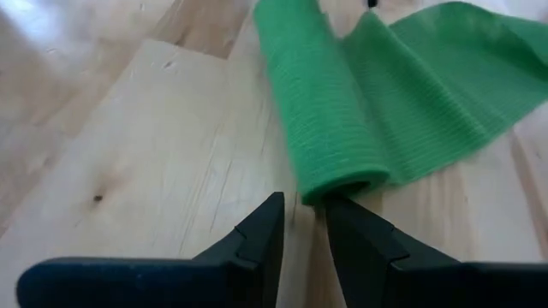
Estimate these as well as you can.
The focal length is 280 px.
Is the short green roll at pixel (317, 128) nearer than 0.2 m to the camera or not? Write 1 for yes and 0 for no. 1
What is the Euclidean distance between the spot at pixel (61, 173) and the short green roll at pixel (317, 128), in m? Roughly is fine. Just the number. 0.10
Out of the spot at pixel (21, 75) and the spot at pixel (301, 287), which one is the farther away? spot at pixel (21, 75)
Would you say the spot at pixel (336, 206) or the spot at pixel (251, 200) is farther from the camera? spot at pixel (251, 200)
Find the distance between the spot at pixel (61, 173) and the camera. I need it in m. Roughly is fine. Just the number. 0.10
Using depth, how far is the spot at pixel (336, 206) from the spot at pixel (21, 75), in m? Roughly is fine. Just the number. 0.15
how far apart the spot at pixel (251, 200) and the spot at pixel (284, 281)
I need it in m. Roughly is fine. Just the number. 0.03
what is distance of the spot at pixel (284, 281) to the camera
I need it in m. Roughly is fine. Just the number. 0.10
